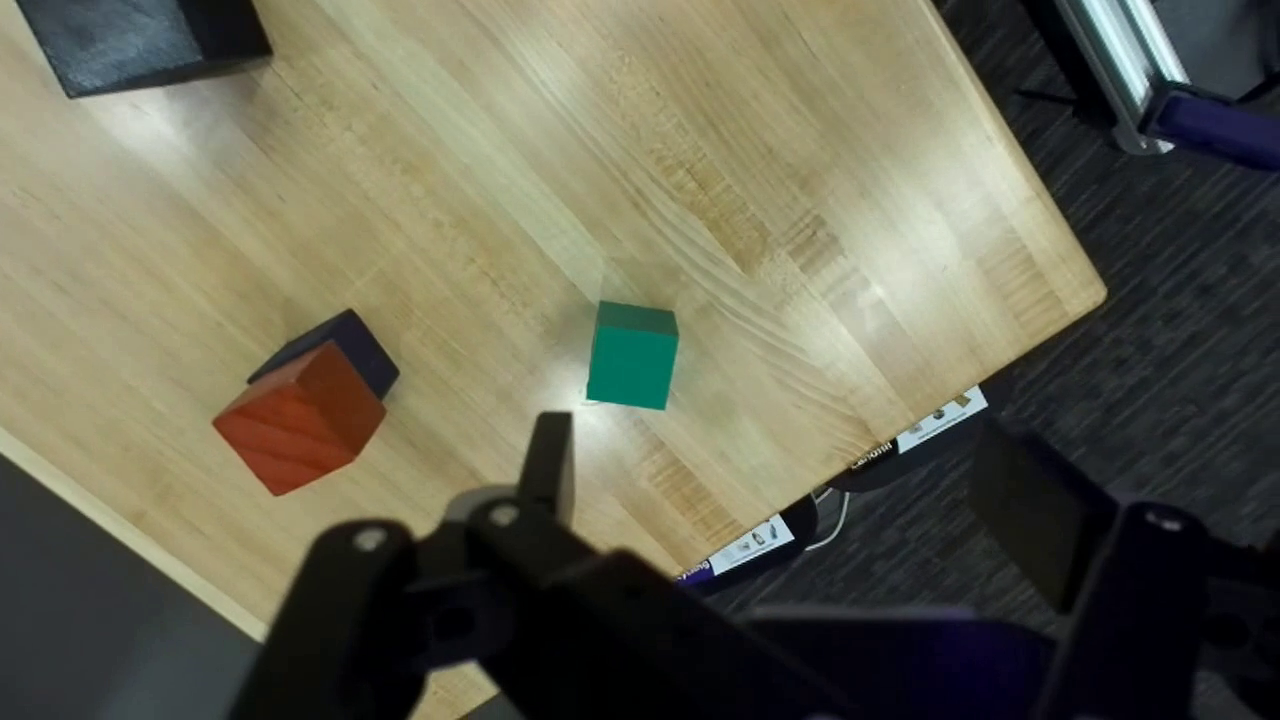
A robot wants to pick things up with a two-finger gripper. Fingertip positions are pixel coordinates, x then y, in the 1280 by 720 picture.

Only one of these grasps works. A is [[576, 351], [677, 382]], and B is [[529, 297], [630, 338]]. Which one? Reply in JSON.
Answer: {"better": "A", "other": "finger_hits_object"}

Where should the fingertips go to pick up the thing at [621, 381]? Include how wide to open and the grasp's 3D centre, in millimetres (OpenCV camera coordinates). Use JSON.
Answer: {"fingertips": [[575, 339], [689, 356]], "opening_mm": 66, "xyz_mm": [-5, -7, 417]}

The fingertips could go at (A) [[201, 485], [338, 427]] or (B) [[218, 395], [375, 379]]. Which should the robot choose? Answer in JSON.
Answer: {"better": "B", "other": "finger_hits_object"}

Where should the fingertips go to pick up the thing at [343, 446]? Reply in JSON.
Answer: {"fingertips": [[263, 334], [361, 476]]}

